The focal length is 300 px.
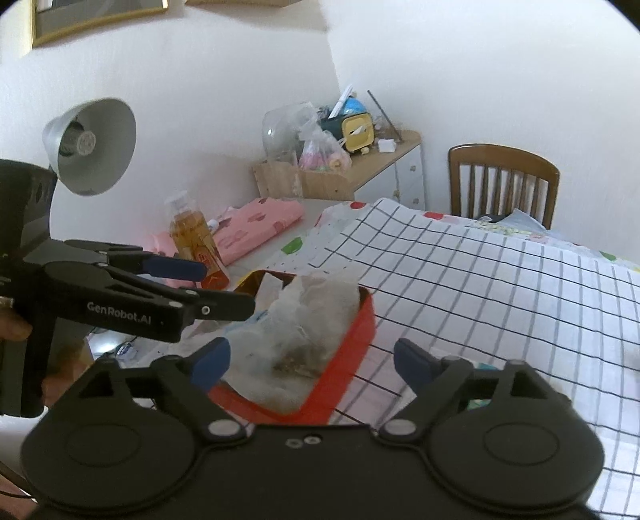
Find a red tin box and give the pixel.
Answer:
(351, 336)

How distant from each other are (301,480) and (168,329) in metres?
0.104

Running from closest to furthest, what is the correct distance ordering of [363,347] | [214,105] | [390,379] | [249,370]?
[249,370], [390,379], [363,347], [214,105]

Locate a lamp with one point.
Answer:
[92, 148]

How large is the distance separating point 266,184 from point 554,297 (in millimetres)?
795

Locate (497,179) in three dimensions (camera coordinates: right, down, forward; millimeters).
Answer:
(691, -351, 931)

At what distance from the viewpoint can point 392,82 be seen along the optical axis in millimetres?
1002

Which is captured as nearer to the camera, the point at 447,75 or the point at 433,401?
the point at 433,401

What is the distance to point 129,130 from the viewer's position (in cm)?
33.4

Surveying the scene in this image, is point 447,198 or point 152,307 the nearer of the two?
point 152,307

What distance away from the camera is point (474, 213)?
1.084 meters

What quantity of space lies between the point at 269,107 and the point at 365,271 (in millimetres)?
725

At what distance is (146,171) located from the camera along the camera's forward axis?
63.2 centimetres

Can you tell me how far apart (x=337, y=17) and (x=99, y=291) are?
137.6 centimetres

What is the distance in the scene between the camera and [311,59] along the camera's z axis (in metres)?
0.969

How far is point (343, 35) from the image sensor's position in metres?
0.968

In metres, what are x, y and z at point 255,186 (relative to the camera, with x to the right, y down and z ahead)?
(-0.189, -0.278, 0.921)

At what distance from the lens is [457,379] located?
7.5 cm

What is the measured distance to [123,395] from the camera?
6.2 cm
